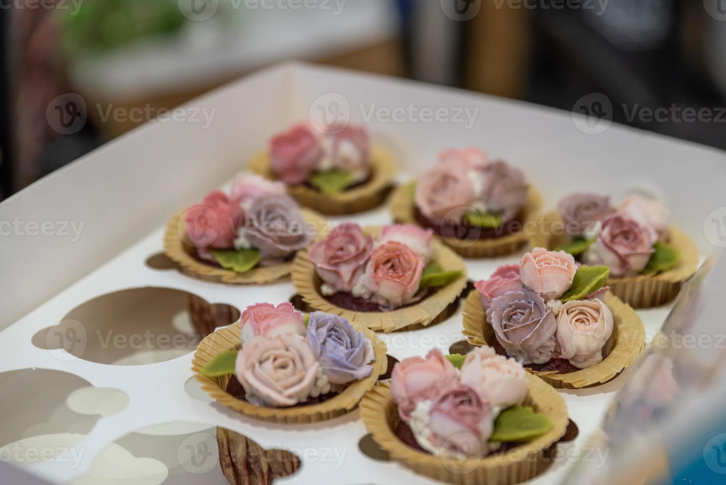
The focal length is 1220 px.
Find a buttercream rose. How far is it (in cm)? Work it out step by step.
Position in the image: (279, 371)
Edges: (235, 363), (327, 380)
Span in the image = sqrt((327 - 235)**2 + (380 - 363)**2) = 94 px
Actual span ~ 3.4 cm
Distance = focal length * actual span / span in the image = 1220 * 3.4 / 94 = 44.1 cm
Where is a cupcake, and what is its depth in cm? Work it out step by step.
Position in the image: (290, 364)
Edges: (192, 363), (385, 364)
Span in the image = sqrt((385 - 192)**2 + (364 - 363)**2) = 193 px
Actual span ~ 7.1 cm
Distance = focal length * actual span / span in the image = 1220 * 7.1 / 193 = 44.9 cm
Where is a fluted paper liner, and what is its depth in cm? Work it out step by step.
Position in the image: (282, 413)
Edges: (192, 369), (370, 388)
Span in the image = sqrt((370 - 192)**2 + (388 - 369)**2) = 179 px
Actual span ~ 6.7 cm
Distance = focal length * actual span / span in the image = 1220 * 6.7 / 179 = 45.7 cm
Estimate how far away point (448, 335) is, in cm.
50.2
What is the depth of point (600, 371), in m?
0.466
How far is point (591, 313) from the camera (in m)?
0.470
